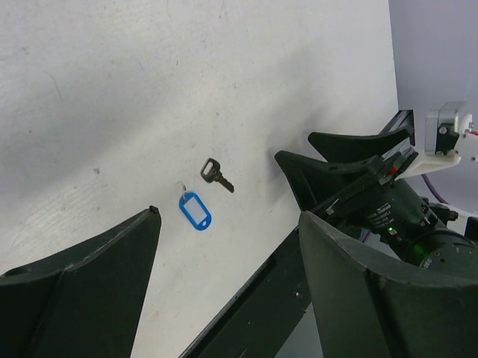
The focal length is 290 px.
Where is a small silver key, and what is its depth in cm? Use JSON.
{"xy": [213, 175], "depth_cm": 31.5}
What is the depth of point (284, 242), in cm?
41.8
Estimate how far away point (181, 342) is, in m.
0.319
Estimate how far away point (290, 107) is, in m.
0.382
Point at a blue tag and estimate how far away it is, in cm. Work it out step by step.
Location: (191, 205)
Edges: (186, 216), (203, 204)
Apparent size = √((203 - 186)² + (216 - 204)²) = 21 px
Real size ≈ 2.2 cm
Depth = focal length · real size / apparent size = 290 · 2.2 / 21 = 30.4 cm
